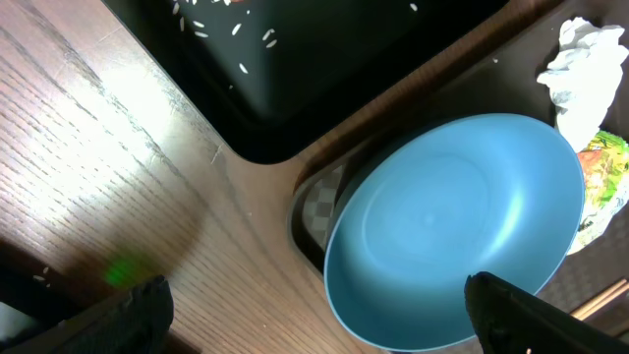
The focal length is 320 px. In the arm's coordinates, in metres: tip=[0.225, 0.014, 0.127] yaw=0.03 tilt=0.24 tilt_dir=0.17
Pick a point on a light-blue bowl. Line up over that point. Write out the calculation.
Light-blue bowl: at (464, 207)
Spot straight below the gripper: (275, 167)
Error right in the picture ≈ 0.160 m
Error up in the picture ≈ -0.063 m
Picture right, in the arm's axes = (cos(yaw), sin(yaw)) = (cos(0.03), sin(0.03)) = (1.000, 0.030)
Picture up, in the arm's axes = (-sin(yaw), cos(yaw)) = (-0.030, 1.000)
Move = error right × picture right + error up × picture up = 0.160 × (1.000, 0.030) + (-0.063) × (-0.030, 1.000) = (0.162, -0.058) m
Goal = tip + move = (0.225, 0.014) + (0.162, -0.058) = (0.387, -0.044) m
Length of the move = √(0.162² + (-0.058)²) = 0.172 m
Already lined up (within 0.02 m)? 0.172 ≥ 0.02, so no
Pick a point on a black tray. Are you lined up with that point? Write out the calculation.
Black tray: at (352, 44)
Spot straight below the gripper: (275, 167)
Error right in the picture ≈ 0.055 m
Error up in the picture ≈ 0.064 m
Picture right, in the arm's axes = (cos(yaw), sin(yaw)) = (cos(0.03), sin(0.03)) = (1.000, 0.030)
Picture up, in the arm's axes = (-sin(yaw), cos(yaw)) = (-0.030, 1.000)
Move = error right × picture right + error up × picture up = 0.055 × (1.000, 0.030) + 0.064 × (-0.030, 1.000) = (0.053, 0.066) m
Goal = tip + move = (0.225, 0.014) + (0.053, 0.066) = (0.278, 0.080) m
Length of the move = √(0.053² + 0.066²) = 0.085 m
Lined up (within 0.02 m)? 0.085 ≥ 0.02, so no
